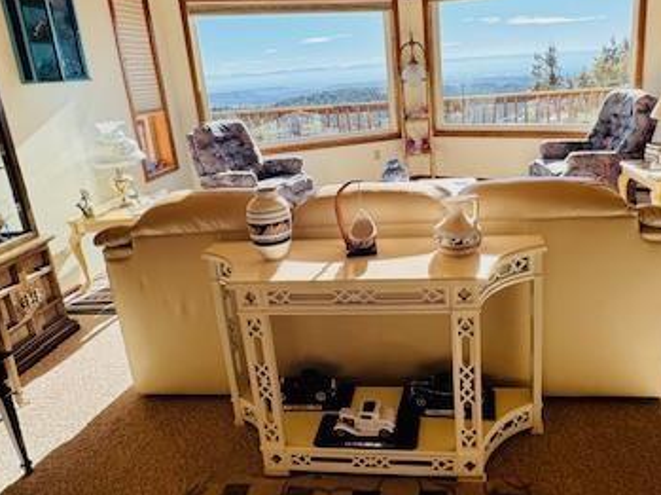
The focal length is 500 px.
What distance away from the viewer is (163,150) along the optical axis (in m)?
5.06

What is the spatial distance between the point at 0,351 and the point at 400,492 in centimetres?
166

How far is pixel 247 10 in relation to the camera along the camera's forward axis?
17.1 feet

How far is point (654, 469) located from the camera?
1.71 meters

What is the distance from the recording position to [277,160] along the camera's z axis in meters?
4.75

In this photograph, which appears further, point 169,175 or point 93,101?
point 169,175

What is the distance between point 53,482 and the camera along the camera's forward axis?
84.1 inches

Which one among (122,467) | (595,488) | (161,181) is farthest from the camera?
(161,181)

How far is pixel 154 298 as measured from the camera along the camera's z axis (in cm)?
225

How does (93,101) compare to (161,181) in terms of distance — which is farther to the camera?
(161,181)

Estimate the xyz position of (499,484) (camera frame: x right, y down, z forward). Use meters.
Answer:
(0.59, 0.79, 1.74)

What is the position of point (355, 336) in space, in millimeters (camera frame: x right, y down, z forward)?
(117, 343, 2073)

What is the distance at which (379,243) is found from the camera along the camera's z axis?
5.92 feet

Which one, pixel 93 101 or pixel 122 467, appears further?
pixel 93 101

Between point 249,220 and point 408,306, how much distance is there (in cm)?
61

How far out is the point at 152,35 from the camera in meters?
4.89

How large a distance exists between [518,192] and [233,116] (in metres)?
4.55

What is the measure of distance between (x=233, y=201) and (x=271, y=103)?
13.8ft

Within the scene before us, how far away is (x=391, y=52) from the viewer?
552 cm

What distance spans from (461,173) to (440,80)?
1113 millimetres

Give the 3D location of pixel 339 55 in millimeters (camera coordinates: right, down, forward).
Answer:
(140, -2242, 5665)

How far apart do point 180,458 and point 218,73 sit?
4.35 m

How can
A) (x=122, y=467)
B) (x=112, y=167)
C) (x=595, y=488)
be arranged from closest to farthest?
(x=595, y=488) < (x=122, y=467) < (x=112, y=167)
